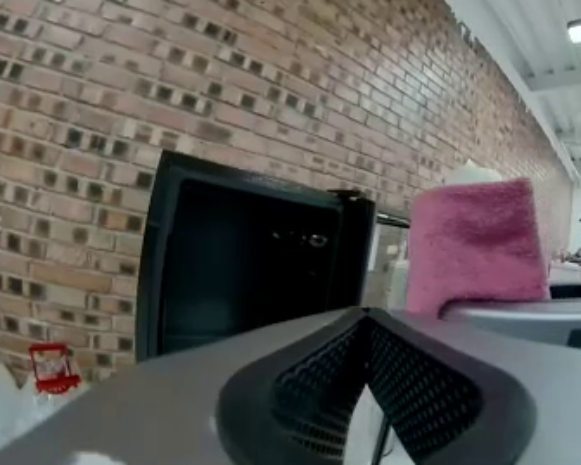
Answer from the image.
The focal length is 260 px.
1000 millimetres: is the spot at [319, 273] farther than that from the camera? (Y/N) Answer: N
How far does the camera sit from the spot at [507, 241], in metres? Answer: 0.097 metres
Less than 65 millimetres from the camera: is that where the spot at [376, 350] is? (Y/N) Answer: N
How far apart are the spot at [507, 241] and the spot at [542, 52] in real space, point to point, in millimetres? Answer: 3069 millimetres
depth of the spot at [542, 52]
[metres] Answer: 1.338 metres
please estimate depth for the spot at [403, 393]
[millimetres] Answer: 83 millimetres
